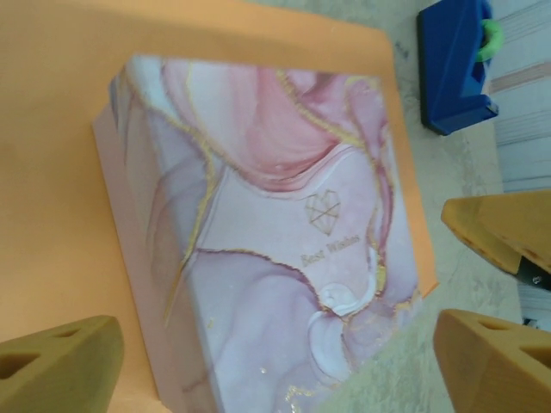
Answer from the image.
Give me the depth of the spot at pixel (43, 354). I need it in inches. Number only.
2.8

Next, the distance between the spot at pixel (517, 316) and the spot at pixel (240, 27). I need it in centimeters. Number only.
65.7

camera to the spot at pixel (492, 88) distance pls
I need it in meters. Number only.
0.662

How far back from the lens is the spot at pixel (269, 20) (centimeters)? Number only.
24.6

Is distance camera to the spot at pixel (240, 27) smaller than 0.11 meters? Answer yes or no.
no

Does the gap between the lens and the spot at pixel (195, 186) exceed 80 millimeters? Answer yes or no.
yes

